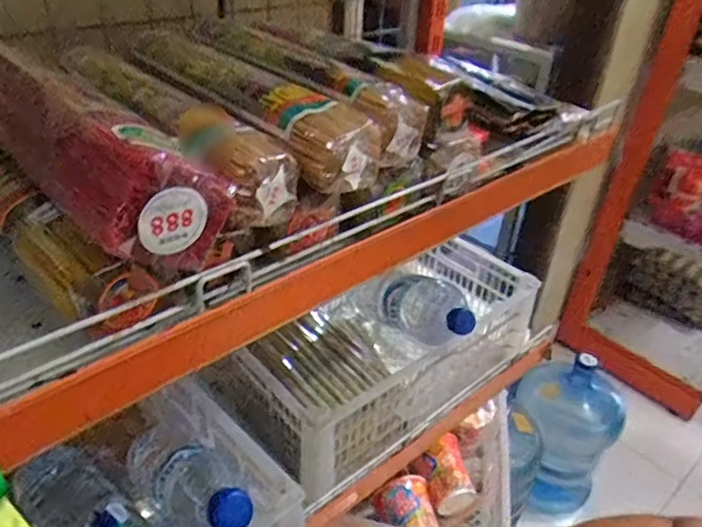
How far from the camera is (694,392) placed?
71.79 inches

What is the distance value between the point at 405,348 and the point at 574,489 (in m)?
0.907

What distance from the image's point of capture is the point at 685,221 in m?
1.561

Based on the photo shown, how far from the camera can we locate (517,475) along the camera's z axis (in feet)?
4.139

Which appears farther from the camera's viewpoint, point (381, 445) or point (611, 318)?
point (611, 318)

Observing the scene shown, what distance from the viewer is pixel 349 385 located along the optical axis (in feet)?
2.115

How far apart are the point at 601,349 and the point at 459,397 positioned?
4.485ft

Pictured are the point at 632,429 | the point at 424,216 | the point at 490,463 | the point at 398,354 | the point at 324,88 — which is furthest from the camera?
the point at 632,429

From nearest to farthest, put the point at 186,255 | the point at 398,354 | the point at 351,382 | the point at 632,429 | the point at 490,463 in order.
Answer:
the point at 186,255 < the point at 351,382 < the point at 398,354 < the point at 490,463 < the point at 632,429

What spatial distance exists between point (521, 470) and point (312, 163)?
3.723 ft

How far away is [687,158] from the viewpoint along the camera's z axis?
1584 millimetres

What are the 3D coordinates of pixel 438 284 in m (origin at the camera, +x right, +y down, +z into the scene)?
(0.113, 0.027, 0.701)

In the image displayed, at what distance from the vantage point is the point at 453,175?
49.6cm

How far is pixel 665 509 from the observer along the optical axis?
164.3cm

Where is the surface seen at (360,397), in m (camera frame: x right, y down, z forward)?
(0.010, 0.153, 0.625)

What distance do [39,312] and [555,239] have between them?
1778 millimetres

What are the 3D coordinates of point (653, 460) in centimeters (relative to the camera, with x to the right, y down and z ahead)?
(89.3, 58.4, 161.5)

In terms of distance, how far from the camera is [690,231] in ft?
5.239

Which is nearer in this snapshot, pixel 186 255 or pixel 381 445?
pixel 186 255

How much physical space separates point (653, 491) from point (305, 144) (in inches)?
69.04

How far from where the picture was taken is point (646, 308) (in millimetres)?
1974

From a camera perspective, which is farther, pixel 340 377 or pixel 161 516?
pixel 340 377

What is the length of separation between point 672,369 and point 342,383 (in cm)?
164.8
